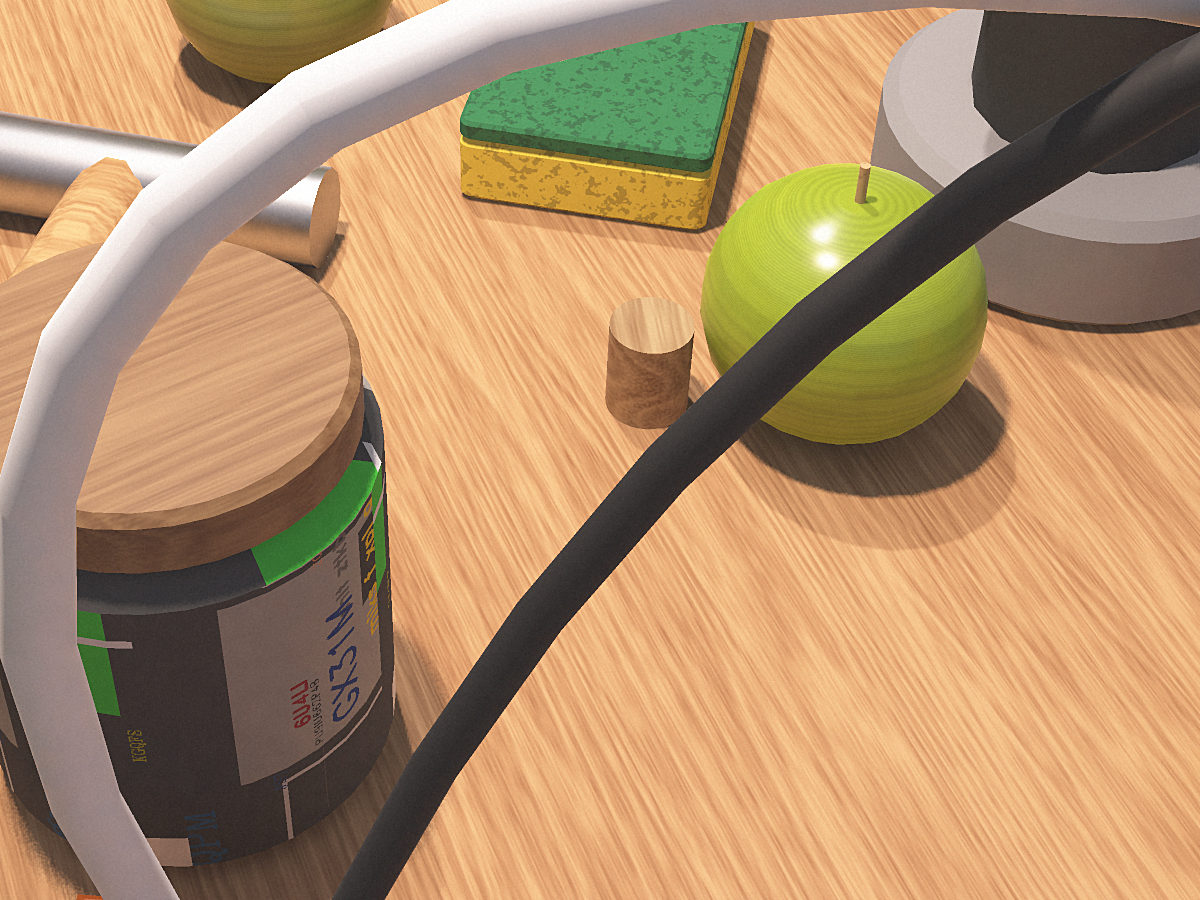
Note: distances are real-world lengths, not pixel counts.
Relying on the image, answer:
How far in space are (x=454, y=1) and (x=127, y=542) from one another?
0.540 feet

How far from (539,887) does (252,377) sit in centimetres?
12.3

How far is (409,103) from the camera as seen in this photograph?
0.218 metres

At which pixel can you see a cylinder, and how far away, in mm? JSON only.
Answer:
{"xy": [649, 362], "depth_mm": 504}

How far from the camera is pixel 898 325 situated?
475 millimetres

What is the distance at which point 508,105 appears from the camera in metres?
0.569

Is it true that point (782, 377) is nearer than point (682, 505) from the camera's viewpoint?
Yes

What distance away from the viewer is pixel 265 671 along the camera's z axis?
0.384m

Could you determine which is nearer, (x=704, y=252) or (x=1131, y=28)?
(x=1131, y=28)

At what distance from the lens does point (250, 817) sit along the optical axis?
411 mm

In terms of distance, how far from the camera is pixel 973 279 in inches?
19.23

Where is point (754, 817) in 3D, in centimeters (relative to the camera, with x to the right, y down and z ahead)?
(3.2, 7.7, 43.8)

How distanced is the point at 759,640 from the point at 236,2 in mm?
238

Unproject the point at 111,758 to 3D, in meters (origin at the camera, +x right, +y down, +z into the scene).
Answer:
(-0.092, 0.058, 0.393)

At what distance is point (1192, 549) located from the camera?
0.498 meters

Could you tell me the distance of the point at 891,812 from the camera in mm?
441

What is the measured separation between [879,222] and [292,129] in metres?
0.280

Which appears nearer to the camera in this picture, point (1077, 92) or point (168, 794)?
point (168, 794)
